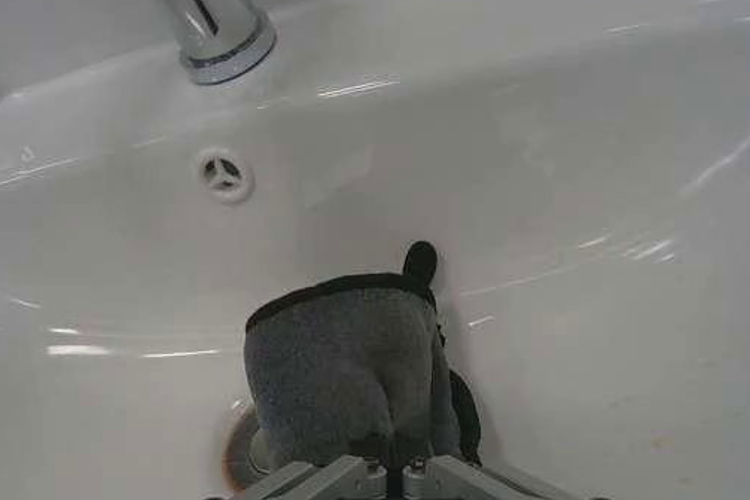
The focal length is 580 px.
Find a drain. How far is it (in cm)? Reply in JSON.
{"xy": [223, 173], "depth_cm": 27.7}
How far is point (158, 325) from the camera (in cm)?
33.6
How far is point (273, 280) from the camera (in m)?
0.31
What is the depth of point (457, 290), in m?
0.28
